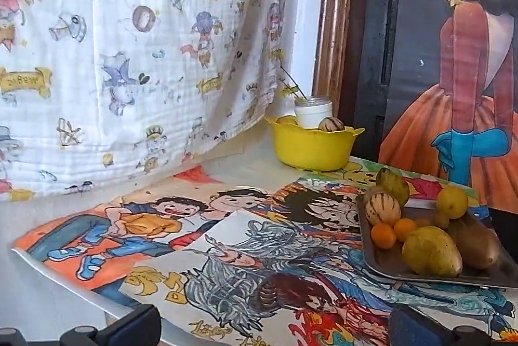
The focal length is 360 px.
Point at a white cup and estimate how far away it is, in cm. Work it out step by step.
Position in the image: (318, 109)
Edge pixels: (295, 116), (332, 110)
Apparent span = sqrt((332 - 295)^2 + (116 - 110)^2) = 37 px
True span ≈ 7.8 cm
Distance = focal length * true span / apparent span = 360 * 7.8 / 37 = 75.9 cm
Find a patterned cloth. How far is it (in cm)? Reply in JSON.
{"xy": [74, 37], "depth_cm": 29.0}
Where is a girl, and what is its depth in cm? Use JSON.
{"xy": [468, 135], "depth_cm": 95.3}
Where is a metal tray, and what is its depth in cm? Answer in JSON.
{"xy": [503, 274], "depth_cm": 36.5}
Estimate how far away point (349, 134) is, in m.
0.705
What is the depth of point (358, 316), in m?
0.283
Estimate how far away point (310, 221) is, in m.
0.493
